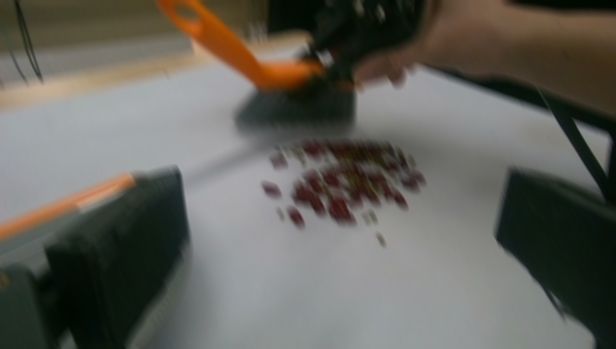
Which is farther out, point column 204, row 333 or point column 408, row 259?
point column 408, row 259
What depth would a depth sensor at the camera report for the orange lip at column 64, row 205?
22.3 cm
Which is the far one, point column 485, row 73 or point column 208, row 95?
point column 208, row 95
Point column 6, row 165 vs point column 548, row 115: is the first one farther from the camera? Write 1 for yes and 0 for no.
0
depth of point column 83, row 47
128.7 cm
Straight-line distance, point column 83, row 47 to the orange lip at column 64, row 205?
141.2 cm
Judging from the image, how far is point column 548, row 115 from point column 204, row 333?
56.7 cm
